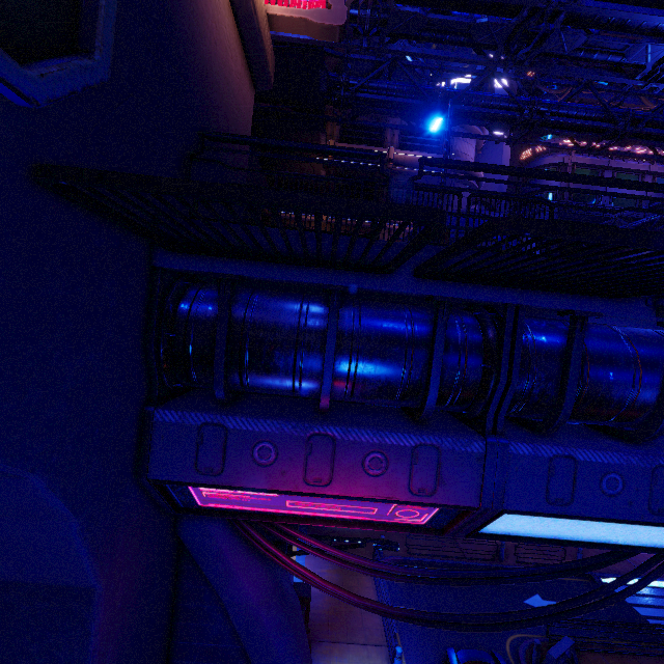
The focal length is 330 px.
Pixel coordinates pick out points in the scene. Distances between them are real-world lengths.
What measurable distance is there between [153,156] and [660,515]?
8547 mm

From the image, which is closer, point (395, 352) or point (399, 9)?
point (395, 352)

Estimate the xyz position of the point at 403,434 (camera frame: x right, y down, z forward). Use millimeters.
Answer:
(1007, 1448, 4703)

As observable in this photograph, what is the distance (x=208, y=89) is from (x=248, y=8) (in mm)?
2468

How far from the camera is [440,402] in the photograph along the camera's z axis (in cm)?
511

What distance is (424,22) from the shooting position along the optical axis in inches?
404

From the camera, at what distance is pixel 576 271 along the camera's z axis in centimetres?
343

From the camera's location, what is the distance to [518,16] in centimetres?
980

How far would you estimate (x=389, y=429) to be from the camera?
15.6ft

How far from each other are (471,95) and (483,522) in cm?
1983

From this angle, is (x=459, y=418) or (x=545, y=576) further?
(x=545, y=576)

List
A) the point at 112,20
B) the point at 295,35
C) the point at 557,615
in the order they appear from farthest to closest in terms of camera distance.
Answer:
the point at 295,35 → the point at 557,615 → the point at 112,20

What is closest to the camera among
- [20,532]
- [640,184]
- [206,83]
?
[20,532]

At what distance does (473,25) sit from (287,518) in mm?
14356

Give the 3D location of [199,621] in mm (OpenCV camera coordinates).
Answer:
(-2590, 5677, 6500)

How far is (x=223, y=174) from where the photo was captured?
684 cm

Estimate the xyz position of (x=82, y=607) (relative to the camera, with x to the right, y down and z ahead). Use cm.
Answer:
(-300, 332, 400)

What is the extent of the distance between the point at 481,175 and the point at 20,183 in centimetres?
3277

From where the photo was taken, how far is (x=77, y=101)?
2.92 m

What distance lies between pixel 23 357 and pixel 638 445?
7.83 meters

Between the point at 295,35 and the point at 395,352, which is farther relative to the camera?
the point at 295,35

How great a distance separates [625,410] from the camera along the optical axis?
16.6 feet

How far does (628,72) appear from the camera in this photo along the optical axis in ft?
120
